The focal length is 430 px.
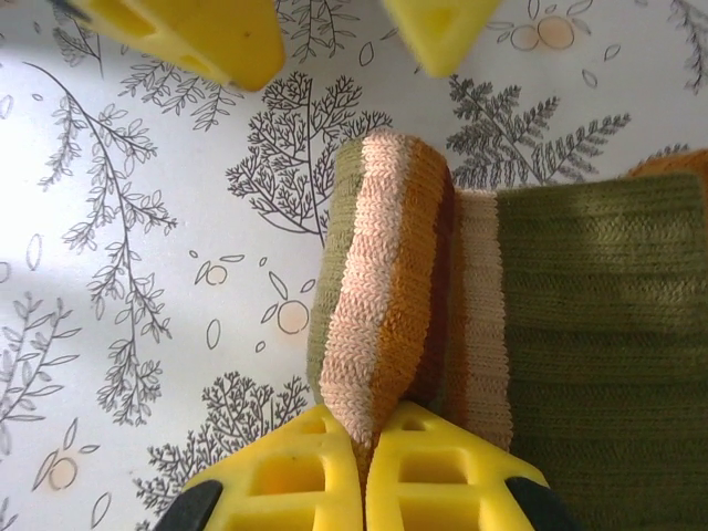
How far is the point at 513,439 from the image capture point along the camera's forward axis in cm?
9.6

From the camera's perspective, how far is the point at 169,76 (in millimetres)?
144

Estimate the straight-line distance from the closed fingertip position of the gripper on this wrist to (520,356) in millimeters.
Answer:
39

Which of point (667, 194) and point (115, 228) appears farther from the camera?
point (115, 228)

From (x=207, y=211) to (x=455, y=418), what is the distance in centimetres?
9.0

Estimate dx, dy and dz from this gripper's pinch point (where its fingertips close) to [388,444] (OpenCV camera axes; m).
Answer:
(0.004, -0.005, -0.021)

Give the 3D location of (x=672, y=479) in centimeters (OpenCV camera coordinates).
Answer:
(6.8, 4.6, 9.3)

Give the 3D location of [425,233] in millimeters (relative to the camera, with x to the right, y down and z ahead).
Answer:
(14, -7, 91)

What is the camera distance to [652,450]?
3.69 inches

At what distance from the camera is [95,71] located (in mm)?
147

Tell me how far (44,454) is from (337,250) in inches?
3.86

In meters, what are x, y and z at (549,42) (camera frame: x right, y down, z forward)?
(0.061, -0.071, 0.137)

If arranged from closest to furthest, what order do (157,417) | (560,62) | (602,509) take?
(602,509) < (157,417) < (560,62)

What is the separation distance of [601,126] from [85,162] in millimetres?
160

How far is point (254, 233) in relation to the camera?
12.6 centimetres

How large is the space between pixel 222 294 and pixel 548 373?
0.284 ft

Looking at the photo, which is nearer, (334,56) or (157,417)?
(157,417)

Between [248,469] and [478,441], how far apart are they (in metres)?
0.04

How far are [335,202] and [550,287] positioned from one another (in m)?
0.05

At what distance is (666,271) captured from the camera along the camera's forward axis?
0.10m

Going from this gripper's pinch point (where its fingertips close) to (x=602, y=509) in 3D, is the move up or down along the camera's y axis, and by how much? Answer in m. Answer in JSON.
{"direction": "down", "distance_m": 0.018}

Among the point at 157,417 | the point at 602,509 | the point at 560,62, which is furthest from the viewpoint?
the point at 560,62

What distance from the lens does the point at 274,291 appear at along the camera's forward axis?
121mm

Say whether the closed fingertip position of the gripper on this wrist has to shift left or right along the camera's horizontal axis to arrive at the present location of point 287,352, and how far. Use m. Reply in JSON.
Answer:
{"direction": "left", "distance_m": 0.020}

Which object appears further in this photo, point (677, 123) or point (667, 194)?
point (677, 123)

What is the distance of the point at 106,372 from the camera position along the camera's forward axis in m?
0.12

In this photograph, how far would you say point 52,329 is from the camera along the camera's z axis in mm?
123
